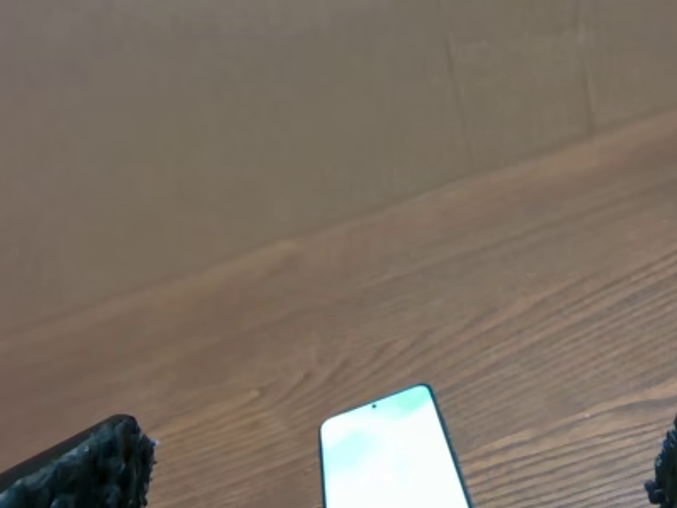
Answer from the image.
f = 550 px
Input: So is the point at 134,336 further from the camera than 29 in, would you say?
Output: nope
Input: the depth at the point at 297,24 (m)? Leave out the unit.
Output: 0.552
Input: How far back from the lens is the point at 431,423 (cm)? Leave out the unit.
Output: 31.6
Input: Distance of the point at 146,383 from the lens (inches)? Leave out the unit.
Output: 19.0
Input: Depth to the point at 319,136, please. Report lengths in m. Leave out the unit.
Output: 0.599
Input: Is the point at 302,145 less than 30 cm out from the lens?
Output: nope
